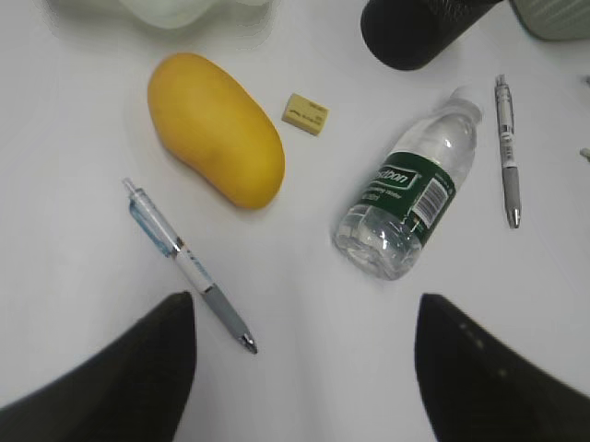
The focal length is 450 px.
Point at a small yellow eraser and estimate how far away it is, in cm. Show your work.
Position in the image: (304, 114)
Edge pixels: (287, 106), (324, 123)
Apparent size = √((324 − 287)² + (123 − 106)²) = 41 px
Physical size ≈ 3.2 cm
Depth = focal length × physical size / apparent size = 450 × 3.2 / 41 = 35.1 cm
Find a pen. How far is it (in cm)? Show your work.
Position in the image: (154, 225)
Edge pixels: (126, 188), (255, 353)
Apparent size = √((255 − 126)² + (353 − 188)²) = 209 px
Physical size ≈ 14.2 cm
Depth = focal length × physical size / apparent size = 450 × 14.2 / 209 = 30.6 cm
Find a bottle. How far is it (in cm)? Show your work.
Position in the image: (385, 229)
Edge pixels: (386, 157), (450, 202)
Apparent size = √((450 − 386)² + (202 − 157)²) = 78 px
Physical size ≈ 5.7 cm
Depth = focal length × physical size / apparent size = 450 × 5.7 / 78 = 32.9 cm
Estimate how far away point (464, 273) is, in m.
0.378
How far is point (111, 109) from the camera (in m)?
0.319
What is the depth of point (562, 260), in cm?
41.2
